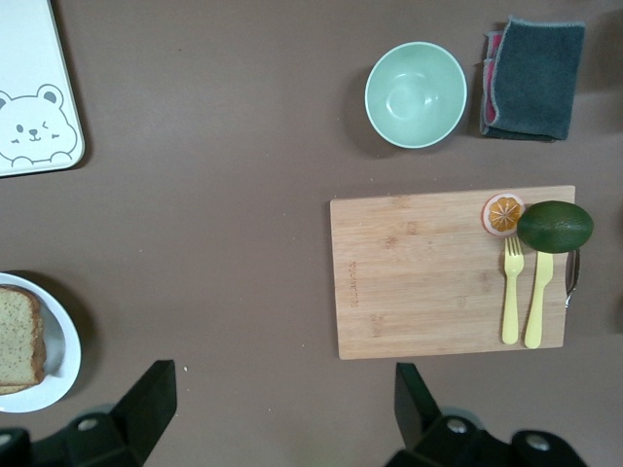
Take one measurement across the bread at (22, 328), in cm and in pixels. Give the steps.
Actual size ~ 13.6 cm
Edge pixels: (22, 289), (22, 385)
Size in the image = 385 - 289 = 96 px
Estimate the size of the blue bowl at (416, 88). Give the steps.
Actual size ~ 11.8 cm
Edge pixels: (378, 132), (453, 57)
Size in the image = sqrt((453 - 378)**2 + (132 - 57)**2) = 106 px
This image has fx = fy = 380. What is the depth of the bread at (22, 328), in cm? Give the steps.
Depth = focal length * actual size / size in the image = 380 * 13.6 / 96 = 53.8 cm
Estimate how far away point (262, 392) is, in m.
0.586
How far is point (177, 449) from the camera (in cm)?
61.3
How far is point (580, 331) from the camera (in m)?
0.550
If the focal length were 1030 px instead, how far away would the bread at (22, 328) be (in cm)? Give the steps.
Depth = focal length * actual size / size in the image = 1030 * 13.6 / 96 = 145.9 cm
